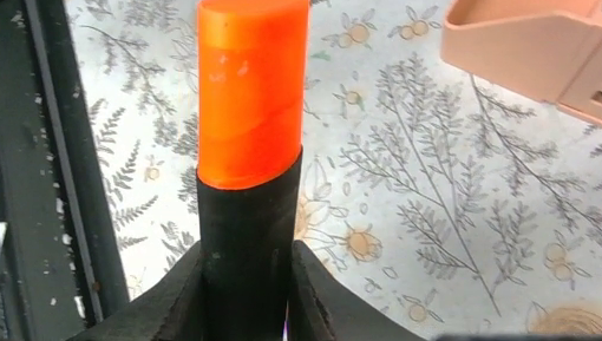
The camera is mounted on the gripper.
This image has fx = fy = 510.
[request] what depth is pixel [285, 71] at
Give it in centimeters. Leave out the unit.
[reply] 8.9
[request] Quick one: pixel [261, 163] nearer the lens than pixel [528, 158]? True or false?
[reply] True.
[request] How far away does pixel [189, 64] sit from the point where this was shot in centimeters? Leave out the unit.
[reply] 35.3
